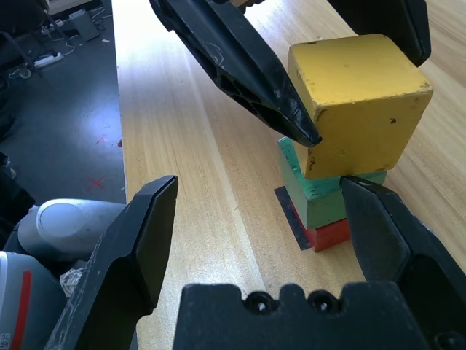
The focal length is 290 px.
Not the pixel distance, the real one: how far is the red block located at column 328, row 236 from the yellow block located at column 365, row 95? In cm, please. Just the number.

11.2

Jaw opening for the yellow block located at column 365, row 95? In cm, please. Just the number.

3.9

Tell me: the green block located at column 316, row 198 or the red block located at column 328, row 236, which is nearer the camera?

green block

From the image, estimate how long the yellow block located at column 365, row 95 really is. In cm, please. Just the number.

5.6

